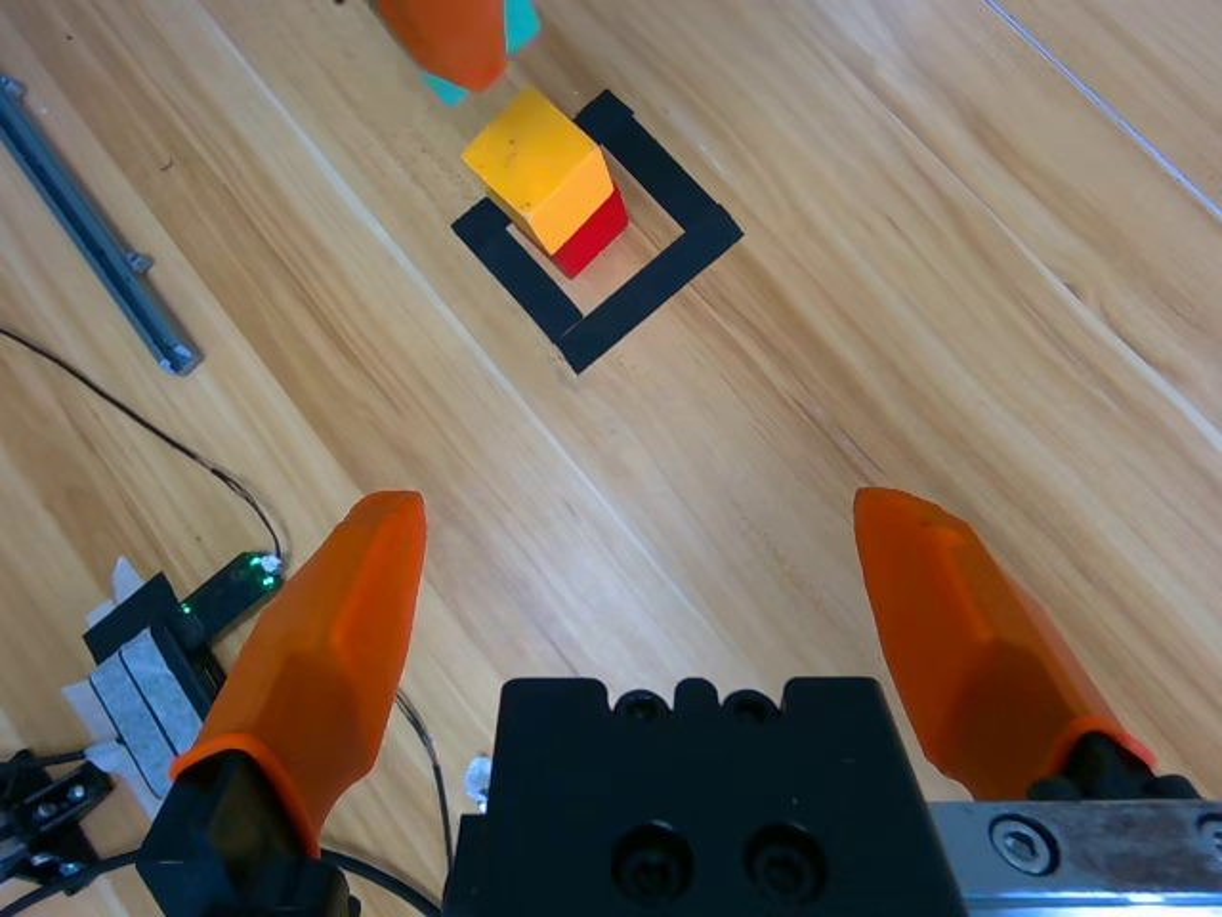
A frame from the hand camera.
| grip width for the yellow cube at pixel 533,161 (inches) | 2.1 |
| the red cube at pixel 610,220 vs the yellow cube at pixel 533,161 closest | yellow cube |
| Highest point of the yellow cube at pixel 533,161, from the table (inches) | 3.1 |
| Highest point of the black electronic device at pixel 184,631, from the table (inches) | 0.7 |
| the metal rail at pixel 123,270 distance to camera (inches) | 15.1 |
